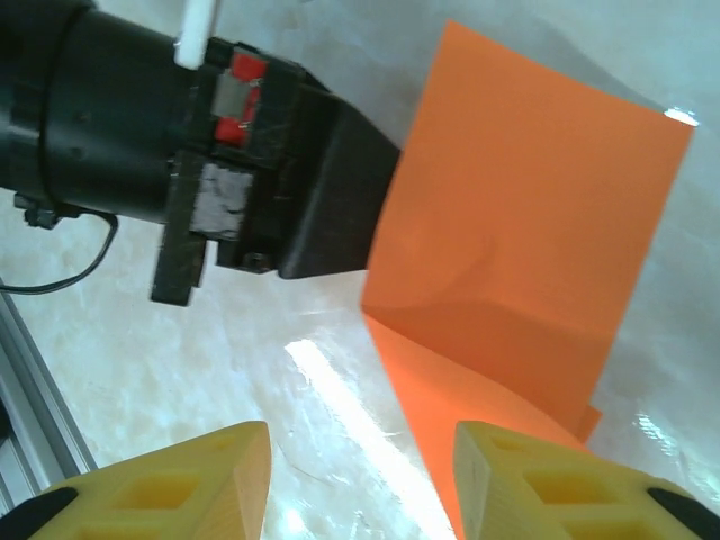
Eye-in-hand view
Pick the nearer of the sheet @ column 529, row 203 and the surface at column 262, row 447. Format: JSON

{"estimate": "surface at column 262, row 447"}

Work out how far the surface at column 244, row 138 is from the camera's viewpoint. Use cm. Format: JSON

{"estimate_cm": 10.4}

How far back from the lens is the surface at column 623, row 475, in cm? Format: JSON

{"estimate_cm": 6.6}

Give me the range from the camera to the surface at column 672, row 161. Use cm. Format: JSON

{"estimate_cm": 15.2}

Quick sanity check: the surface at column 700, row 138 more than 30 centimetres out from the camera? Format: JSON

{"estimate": false}

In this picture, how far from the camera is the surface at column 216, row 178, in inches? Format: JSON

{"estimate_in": 4.1}

